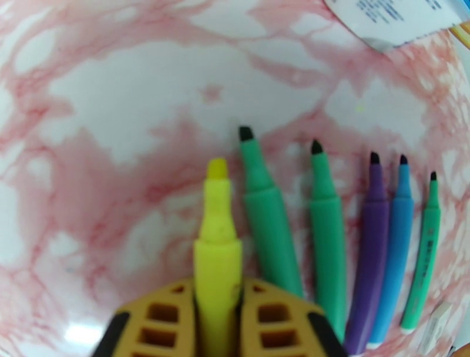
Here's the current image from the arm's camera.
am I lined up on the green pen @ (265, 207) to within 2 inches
yes
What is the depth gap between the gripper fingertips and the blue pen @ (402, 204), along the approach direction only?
2.8 centimetres
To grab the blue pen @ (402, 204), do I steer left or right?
right
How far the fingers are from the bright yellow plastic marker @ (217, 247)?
3.2 centimetres
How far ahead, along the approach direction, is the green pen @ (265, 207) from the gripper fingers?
1.6 centimetres
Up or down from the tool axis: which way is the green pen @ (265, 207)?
up
